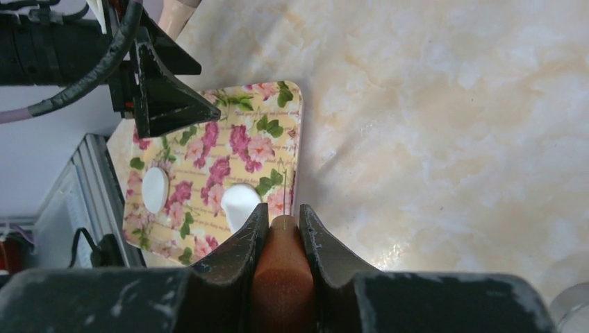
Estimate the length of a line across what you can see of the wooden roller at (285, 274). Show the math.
Physical size ~ 1.4 cm
Edge pixels: (254, 274), (311, 274)
Size in the image = 311 - 254 = 57 px
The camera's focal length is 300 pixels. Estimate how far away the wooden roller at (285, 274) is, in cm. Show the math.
Depth = focal length * physical size / size in the image = 300 * 1.4 / 57 = 7.4 cm
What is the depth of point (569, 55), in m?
0.20
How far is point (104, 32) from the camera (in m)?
0.24
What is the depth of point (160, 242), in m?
0.41
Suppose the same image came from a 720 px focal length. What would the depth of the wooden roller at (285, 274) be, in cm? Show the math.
Depth = focal length * physical size / size in the image = 720 * 1.4 / 57 = 17.7 cm
